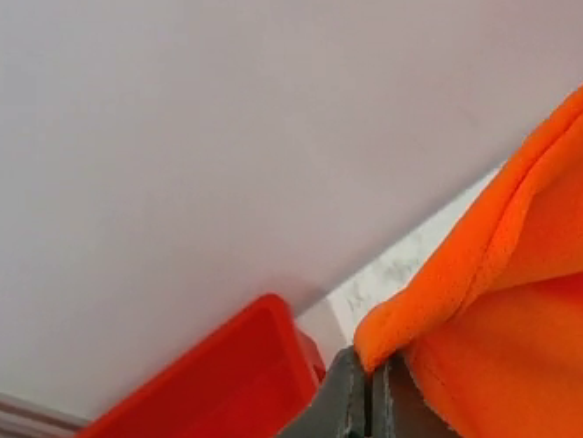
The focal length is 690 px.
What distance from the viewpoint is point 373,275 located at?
648mm

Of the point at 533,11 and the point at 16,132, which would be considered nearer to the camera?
the point at 16,132

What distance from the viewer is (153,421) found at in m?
0.659

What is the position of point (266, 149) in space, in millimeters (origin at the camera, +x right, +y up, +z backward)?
(-18, 53, -545)

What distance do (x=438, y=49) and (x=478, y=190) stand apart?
0.153m

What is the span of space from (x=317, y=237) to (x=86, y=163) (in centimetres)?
21.0

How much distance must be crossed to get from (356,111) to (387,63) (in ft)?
0.147

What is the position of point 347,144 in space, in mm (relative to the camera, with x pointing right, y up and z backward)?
(46, 60, -564)

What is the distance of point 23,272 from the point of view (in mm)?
558

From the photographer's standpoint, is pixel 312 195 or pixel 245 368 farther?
pixel 245 368

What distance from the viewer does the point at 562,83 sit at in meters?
0.583

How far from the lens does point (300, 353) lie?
554 millimetres

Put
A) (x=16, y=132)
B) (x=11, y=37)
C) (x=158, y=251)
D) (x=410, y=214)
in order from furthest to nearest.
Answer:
(x=410, y=214) → (x=158, y=251) → (x=16, y=132) → (x=11, y=37)

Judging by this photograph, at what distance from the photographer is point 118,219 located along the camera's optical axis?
55.0 cm

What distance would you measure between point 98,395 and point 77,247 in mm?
198

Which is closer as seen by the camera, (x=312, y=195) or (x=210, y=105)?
(x=210, y=105)

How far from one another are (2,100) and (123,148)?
0.081 metres

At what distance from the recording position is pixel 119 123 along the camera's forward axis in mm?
496

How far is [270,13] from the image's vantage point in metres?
0.471

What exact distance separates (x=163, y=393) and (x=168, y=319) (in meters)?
0.069

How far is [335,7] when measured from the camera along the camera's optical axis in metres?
0.481

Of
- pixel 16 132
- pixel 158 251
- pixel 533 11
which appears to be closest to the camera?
pixel 16 132

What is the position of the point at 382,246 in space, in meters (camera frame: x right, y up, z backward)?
(0.088, -0.026, -0.656)
